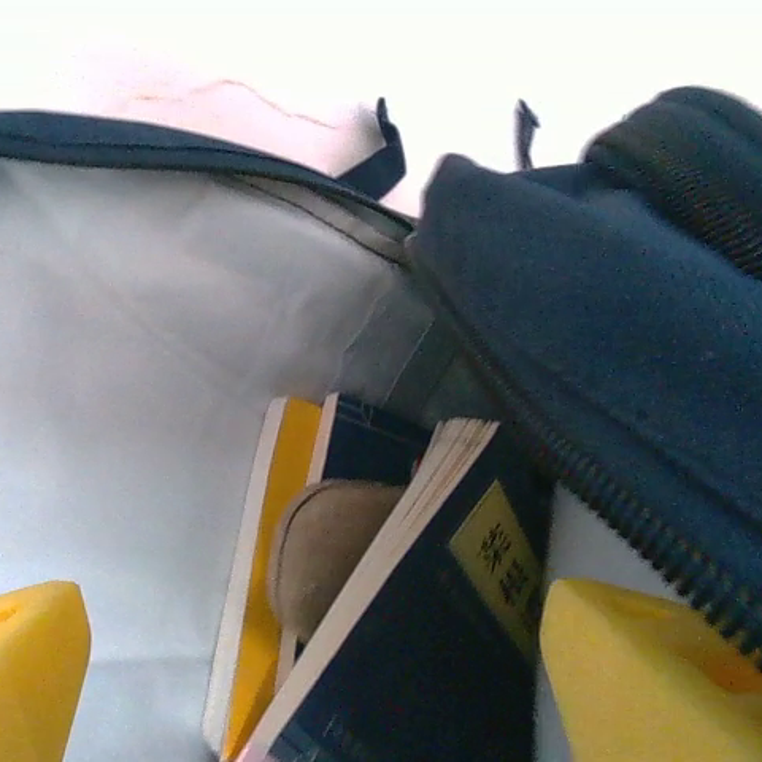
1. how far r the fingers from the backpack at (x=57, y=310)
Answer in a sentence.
Measured at the fingertips, my distance to the backpack at (x=57, y=310) is 7.7 in.
